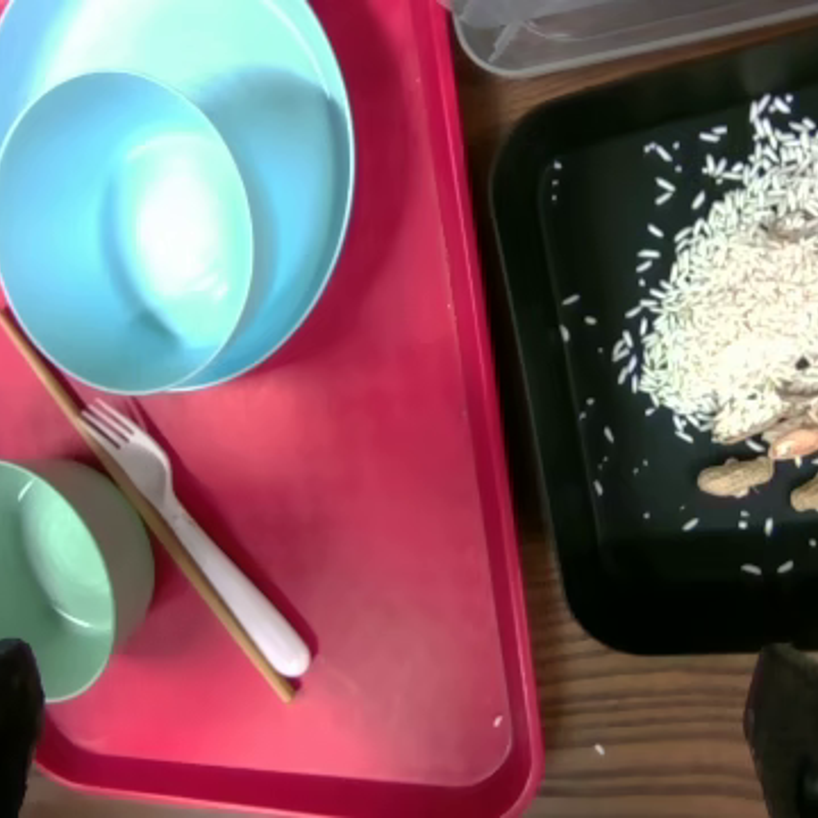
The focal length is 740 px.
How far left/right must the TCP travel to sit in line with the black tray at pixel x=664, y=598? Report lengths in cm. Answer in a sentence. The lateral move that lines the hand up with the black tray at pixel x=664, y=598 is 10.3 cm right.
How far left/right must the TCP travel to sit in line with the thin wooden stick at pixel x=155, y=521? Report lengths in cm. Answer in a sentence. The lateral move that lines the hand up with the thin wooden stick at pixel x=155, y=521 is 11.5 cm left.
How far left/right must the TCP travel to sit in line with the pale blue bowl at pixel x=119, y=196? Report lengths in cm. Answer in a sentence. The lateral move that lines the hand up with the pale blue bowl at pixel x=119, y=196 is 12.3 cm left.
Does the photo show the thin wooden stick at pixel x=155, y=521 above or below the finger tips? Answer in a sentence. The thin wooden stick at pixel x=155, y=521 appears above the finger tips in the photo.
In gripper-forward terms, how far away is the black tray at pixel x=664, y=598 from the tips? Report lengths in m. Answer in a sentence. The forward offset of the black tray at pixel x=664, y=598 from the gripper's fingertips along the approach axis is 0.155 m.
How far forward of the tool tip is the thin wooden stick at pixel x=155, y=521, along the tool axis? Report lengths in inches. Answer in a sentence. The remaining forward travel before the fingers are even with the thin wooden stick at pixel x=155, y=521 is 8.9 in.
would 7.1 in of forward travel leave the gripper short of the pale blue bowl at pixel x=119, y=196 yes
